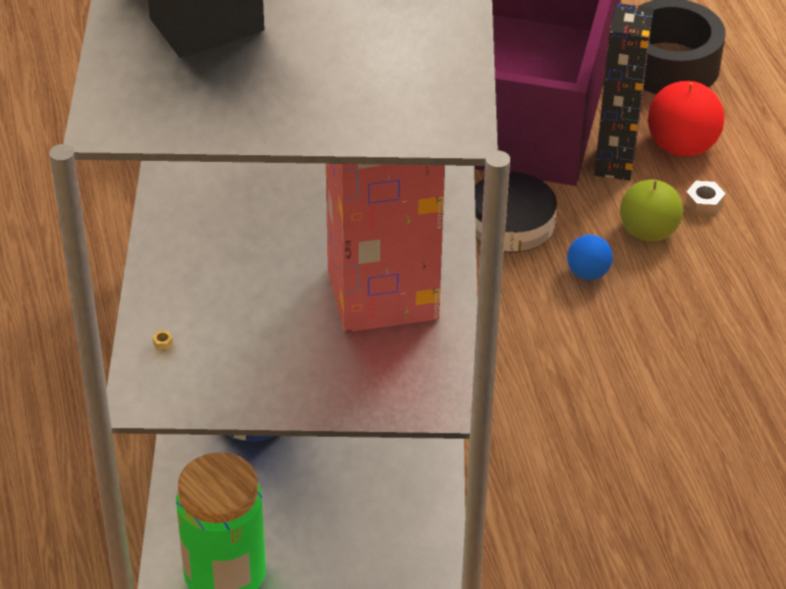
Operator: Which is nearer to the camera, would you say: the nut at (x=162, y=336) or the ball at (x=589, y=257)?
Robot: The nut.
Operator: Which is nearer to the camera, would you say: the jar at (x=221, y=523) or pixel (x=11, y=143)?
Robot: The jar at (x=221, y=523).
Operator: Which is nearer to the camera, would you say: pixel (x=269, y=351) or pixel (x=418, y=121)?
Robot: Pixel (x=418, y=121).
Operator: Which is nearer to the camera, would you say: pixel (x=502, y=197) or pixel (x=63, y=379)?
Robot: Pixel (x=502, y=197).
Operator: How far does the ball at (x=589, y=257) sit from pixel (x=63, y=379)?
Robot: 0.50 m.
